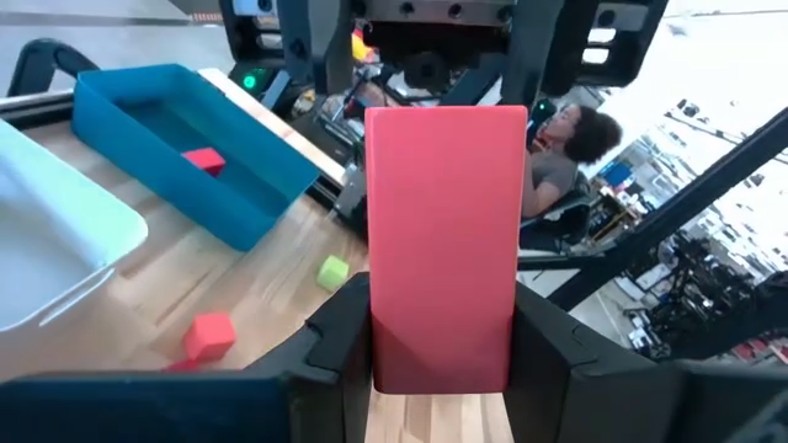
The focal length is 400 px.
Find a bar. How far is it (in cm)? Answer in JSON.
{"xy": [445, 240], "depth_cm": 8.0}
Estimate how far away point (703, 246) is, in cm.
413.0
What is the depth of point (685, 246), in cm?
432.4
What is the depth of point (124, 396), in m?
0.034
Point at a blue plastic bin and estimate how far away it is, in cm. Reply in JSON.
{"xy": [147, 105], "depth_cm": 54.4}
